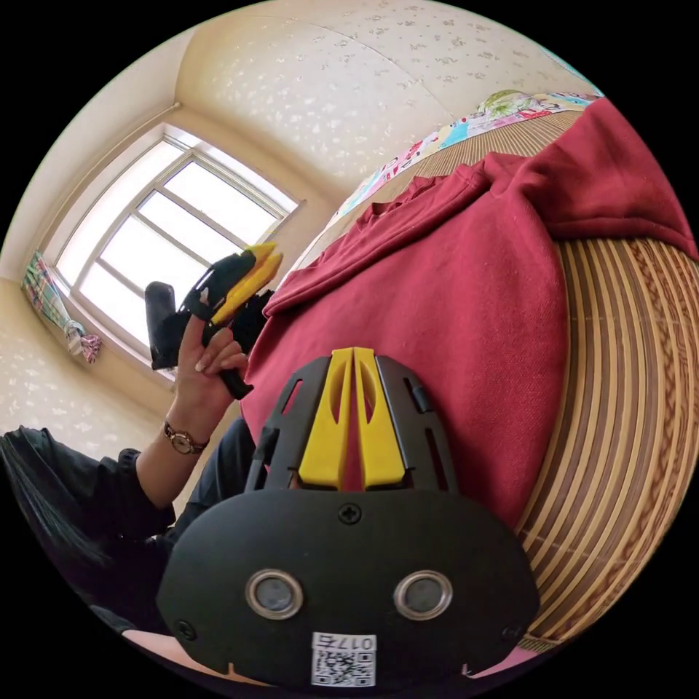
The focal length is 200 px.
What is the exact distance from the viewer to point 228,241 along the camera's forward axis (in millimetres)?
1486

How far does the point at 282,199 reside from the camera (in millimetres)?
1550

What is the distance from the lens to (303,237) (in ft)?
5.41

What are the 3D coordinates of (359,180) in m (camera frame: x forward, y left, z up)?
(1.370, -0.091, 1.503)

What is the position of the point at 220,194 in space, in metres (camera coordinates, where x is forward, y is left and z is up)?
(1.377, 1.240, 1.583)

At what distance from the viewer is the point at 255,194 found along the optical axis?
1504 millimetres

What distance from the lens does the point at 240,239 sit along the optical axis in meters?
1.53

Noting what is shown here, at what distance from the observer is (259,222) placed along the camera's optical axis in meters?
1.62

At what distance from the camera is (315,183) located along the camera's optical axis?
1545 millimetres

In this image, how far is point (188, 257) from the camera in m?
1.31

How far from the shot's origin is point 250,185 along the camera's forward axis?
1441mm

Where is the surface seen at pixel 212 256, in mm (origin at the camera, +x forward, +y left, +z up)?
(1433, 1183, 877)
